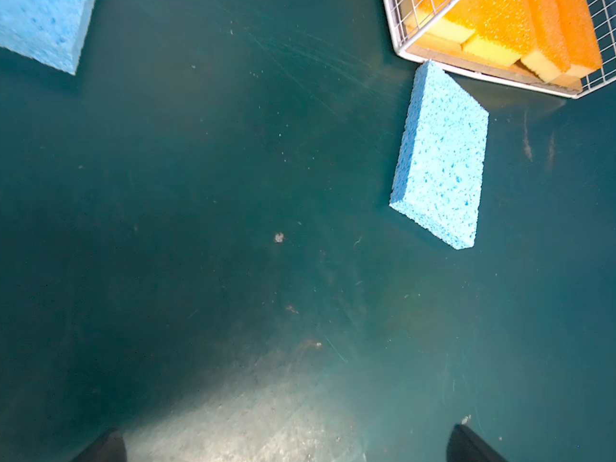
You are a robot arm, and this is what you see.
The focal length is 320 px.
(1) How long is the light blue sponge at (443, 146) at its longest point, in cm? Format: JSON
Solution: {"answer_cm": 11.7}
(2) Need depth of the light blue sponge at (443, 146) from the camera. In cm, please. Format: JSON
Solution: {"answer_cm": 23.9}
